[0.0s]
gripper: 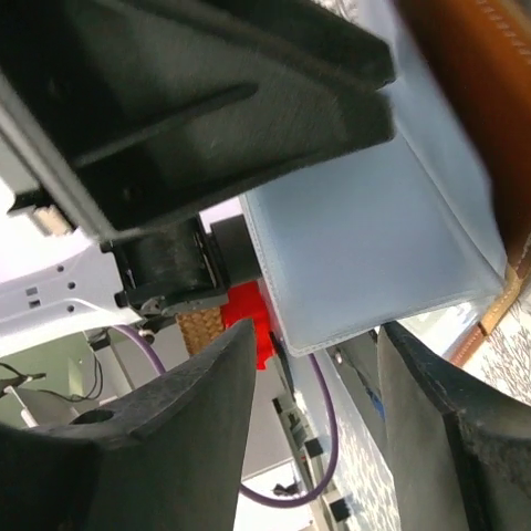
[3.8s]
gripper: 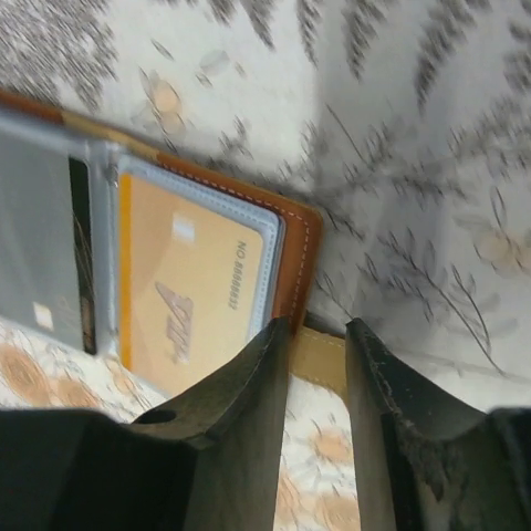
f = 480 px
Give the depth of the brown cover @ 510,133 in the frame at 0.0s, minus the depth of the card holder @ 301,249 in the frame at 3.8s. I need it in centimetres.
-2.5
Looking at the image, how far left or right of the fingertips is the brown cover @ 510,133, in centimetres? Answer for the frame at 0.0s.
4.7 right
